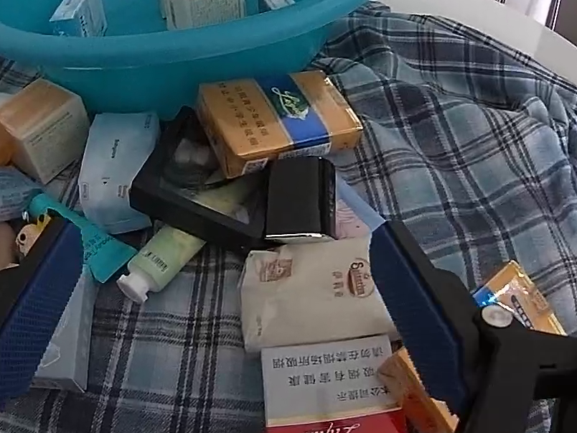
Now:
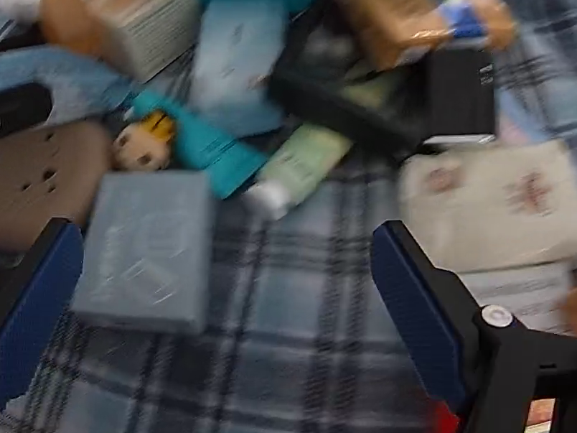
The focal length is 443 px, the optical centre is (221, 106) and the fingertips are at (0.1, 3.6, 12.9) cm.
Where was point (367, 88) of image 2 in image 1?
[222, 192]
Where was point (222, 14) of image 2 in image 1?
[103, 128]
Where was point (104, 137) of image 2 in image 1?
[9, 233]
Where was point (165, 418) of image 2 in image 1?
out of view
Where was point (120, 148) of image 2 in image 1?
[20, 243]
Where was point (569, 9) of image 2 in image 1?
[428, 101]
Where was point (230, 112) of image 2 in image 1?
[106, 214]
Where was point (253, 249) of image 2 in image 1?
[126, 325]
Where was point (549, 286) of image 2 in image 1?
[369, 355]
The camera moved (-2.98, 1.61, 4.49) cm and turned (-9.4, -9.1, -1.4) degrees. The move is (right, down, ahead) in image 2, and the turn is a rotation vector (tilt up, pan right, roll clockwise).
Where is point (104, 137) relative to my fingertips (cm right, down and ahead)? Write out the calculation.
In image 1: (9, 233)
Lens distortion: too large to triangulate
Depth ≈ 20.8 cm
Right of the camera = (x - centre x) * depth / focal length = (104 - 221) * 20.8 / 443 = -5.5 cm
Down from the camera = (y - centre y) * depth / focal length = (137 - 106) * 20.8 / 443 = 1.5 cm
From the fingertips = (right, down, depth) - fingertips = (-5.5, 1.5, 20.8) - (0.1, 3.6, 12.9) = (-5.6, -2.1, 7.9) cm
If I closed now, would that point be between the fingertips? no
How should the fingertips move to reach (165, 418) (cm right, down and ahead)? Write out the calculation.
In image 1: out of view, so can't triangulate
Depth ≈ 12.7 cm
Right of the camera ≈ -2.0 cm
Down from the camera ≈ 11.0 cm
From the fingertips = (right, down, depth) - fingertips = (-2.0, 11.0, 12.7) - (0.1, 3.6, 12.9) = (-2.1, 7.4, -0.2) cm
If I closed now, would that point be between the fingertips? no
